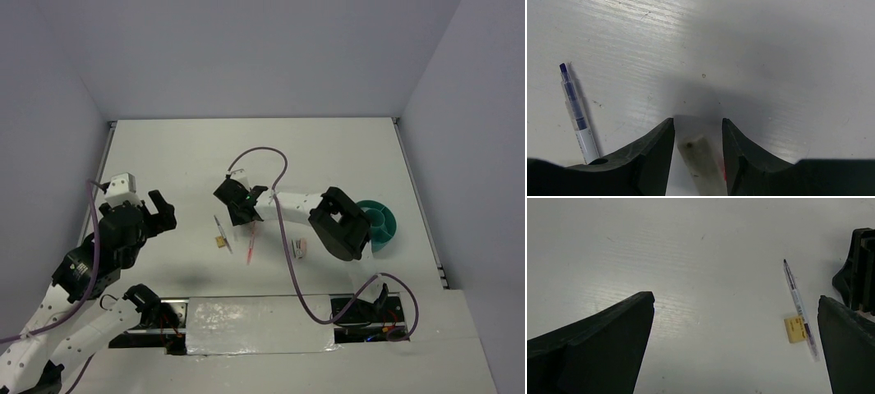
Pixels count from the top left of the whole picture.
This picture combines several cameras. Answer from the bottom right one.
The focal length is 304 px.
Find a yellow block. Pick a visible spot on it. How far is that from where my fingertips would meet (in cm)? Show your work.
Where the fingertips would meet: pixel (733, 301), depth ≈ 14.9 cm
Yellow block: pixel (793, 328), depth ≈ 39.7 cm
Ahead = object depth − fingertip depth = 39.7 − 14.9 = 24.8 cm
Right of the fingertips ≈ 6.7 cm
Down from the fingertips ≈ 6.4 cm
Straight-line distance = √(ahead² + right² + down²) = √(24.8² + 6.7² + 6.4²) = 26.5 cm
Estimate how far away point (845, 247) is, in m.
0.458
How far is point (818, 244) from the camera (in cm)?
44.8
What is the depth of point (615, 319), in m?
0.109
